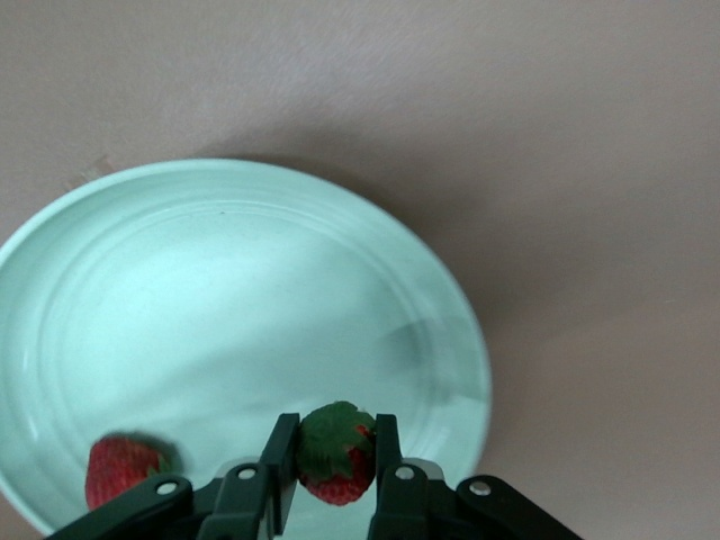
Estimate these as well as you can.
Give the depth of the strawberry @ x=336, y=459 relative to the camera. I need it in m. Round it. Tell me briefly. From where the picture was taken, the strawberry @ x=336, y=459 is about 0.14 meters away.
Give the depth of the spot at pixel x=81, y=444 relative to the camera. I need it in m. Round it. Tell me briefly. From where the picture was taken, the spot at pixel x=81, y=444 is about 0.19 meters away.
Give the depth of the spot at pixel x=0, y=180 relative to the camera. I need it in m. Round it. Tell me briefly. From where the picture was taken, the spot at pixel x=0, y=180 is about 0.16 meters away.
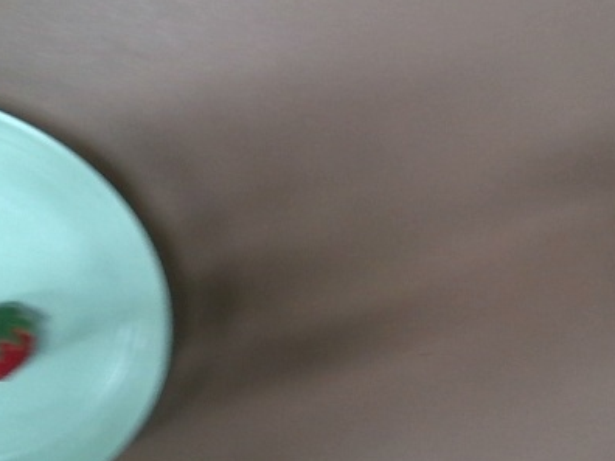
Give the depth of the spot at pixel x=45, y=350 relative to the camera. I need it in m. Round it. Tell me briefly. From where the picture was taken, the spot at pixel x=45, y=350 is about 0.29 meters away.
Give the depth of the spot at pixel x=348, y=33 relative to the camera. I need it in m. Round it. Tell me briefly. From where the picture was taken, the spot at pixel x=348, y=33 is about 0.28 meters away.
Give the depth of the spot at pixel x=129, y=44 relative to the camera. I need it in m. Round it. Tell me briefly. From where the picture was taken, the spot at pixel x=129, y=44 is about 0.27 meters away.
